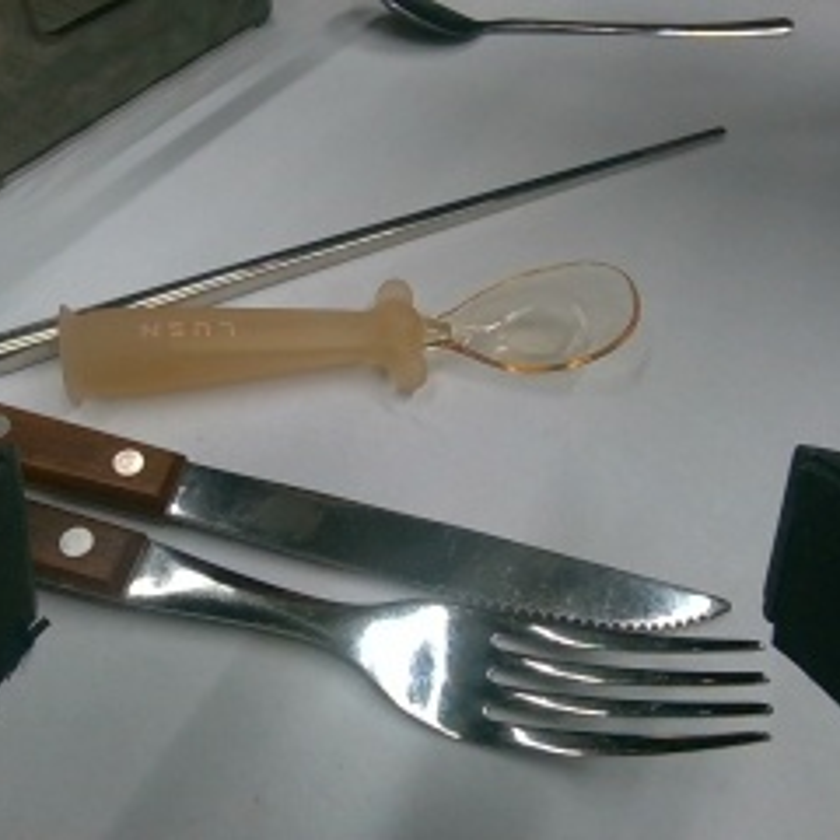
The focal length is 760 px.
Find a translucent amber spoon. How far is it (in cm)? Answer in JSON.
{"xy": [554, 316], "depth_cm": 19.2}
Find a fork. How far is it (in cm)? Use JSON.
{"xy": [502, 677], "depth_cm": 13.1}
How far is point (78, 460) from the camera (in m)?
0.143
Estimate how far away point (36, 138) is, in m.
0.209
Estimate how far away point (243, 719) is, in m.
0.125
